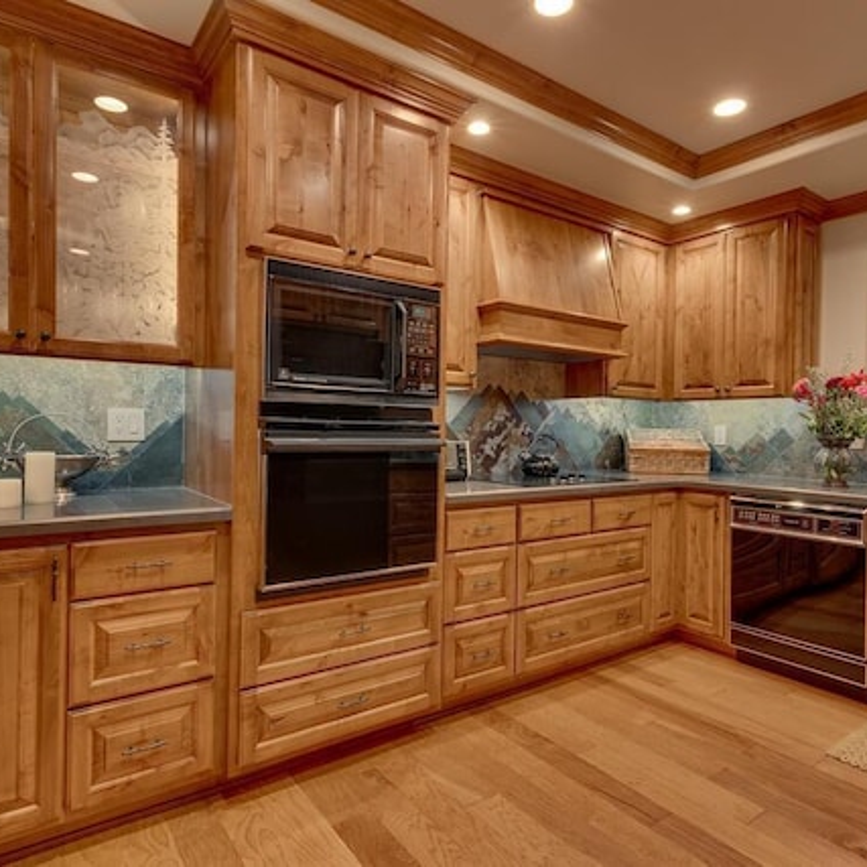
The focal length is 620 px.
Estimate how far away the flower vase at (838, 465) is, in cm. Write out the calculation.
Edge pixels: (836, 437), (836, 487)
True size ≈ 26.6 cm
Size in pixels = 487 − 437 = 50 px
Depth = focal length × true size ÷ size in pixels = 620 × 26.6 ÷ 50 = 329.8 cm
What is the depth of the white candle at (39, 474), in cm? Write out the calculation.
Edge pixels: (38, 450), (39, 504)
True size ≈ 17.5 cm
Size in pixels = √((39 − 38)² + (504 − 450)²) = 54 px
Depth = focal length × true size ÷ size in pixels = 620 × 17.5 ÷ 54 = 200.9 cm
